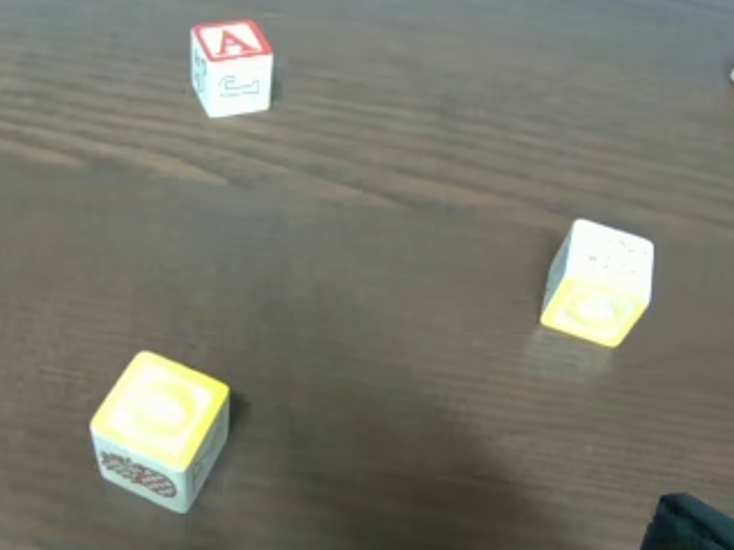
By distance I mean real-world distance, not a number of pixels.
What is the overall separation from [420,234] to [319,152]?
62 millimetres

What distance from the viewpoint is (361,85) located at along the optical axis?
37.1 cm

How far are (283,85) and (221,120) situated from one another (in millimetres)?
41

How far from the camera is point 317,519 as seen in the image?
224 millimetres

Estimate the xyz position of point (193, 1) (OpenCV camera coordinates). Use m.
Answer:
(-0.095, -0.151, 0.400)

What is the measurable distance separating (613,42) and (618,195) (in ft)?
0.44

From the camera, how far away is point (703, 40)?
0.45 metres

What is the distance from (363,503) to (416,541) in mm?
19

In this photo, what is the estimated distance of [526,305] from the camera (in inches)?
11.56

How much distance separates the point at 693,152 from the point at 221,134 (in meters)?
0.23

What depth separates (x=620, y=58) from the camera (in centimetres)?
42.3

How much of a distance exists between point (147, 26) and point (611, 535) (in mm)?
315

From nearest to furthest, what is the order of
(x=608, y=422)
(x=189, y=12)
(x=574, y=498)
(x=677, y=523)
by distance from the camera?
1. (x=677, y=523)
2. (x=574, y=498)
3. (x=608, y=422)
4. (x=189, y=12)

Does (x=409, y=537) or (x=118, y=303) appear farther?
(x=118, y=303)

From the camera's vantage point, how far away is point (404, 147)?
0.34 metres

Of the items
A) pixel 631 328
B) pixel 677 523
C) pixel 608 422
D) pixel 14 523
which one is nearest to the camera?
pixel 677 523

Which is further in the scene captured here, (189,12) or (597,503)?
(189,12)

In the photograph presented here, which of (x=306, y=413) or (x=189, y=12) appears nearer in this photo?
(x=306, y=413)

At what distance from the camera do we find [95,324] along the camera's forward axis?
0.25m

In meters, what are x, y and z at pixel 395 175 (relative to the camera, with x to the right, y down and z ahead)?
(0.012, -0.044, 0.331)

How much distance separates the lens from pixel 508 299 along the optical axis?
0.964ft

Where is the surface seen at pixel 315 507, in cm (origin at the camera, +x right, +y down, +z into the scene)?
(-1.6, 7.1, 22.6)

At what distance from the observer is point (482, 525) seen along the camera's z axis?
0.23 meters
